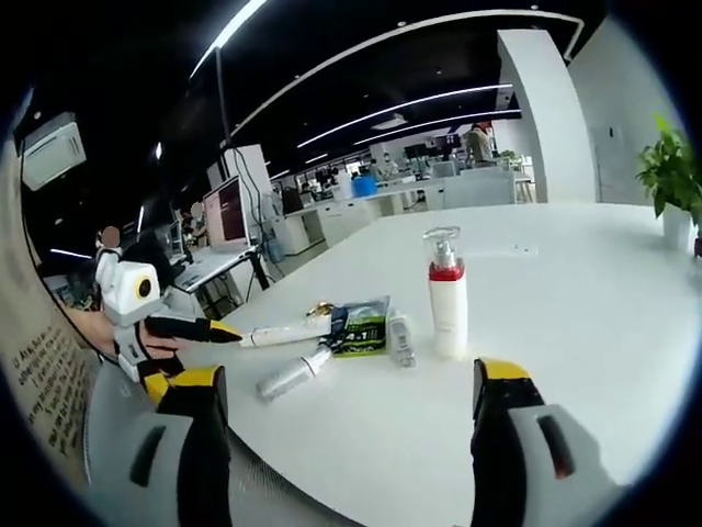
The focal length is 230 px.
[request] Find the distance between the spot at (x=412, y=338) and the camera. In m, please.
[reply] 0.324 metres
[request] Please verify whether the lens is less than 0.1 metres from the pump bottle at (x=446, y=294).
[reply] no
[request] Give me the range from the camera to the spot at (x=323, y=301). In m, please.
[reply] 0.518 metres
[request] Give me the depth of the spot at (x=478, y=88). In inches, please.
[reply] 119.0 inches
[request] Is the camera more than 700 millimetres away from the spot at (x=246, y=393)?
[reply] no
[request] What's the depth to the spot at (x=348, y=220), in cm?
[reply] 297.5 centimetres
